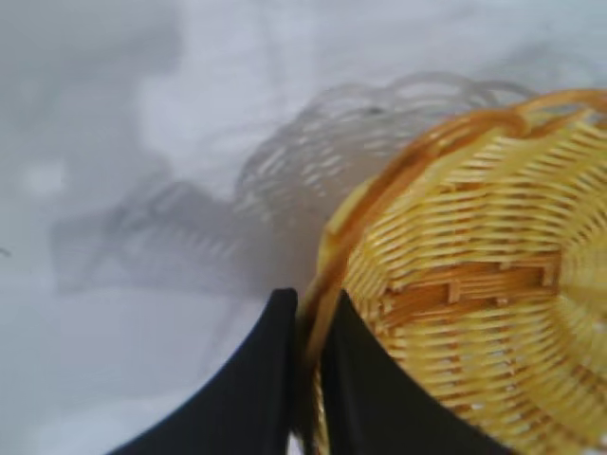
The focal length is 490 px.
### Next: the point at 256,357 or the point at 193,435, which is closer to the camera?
point at 193,435

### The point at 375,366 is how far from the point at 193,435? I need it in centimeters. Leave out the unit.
3.4

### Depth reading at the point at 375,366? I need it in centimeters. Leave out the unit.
8.5

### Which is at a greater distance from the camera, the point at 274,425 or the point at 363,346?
point at 363,346

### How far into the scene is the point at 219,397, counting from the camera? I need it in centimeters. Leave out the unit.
7.5

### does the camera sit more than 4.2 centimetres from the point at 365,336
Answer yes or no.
Yes.

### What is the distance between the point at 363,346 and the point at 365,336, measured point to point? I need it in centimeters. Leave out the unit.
0.6

